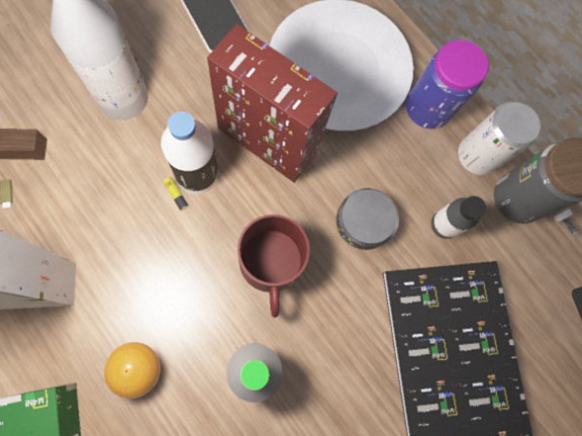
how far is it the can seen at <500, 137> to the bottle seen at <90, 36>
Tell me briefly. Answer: Roughly 51.6 centimetres in a straight line.
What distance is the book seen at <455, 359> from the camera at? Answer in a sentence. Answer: It's 69.7 centimetres away.
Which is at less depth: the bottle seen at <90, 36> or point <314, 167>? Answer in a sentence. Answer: It looks like the bottle seen at <90, 36> is nearer.
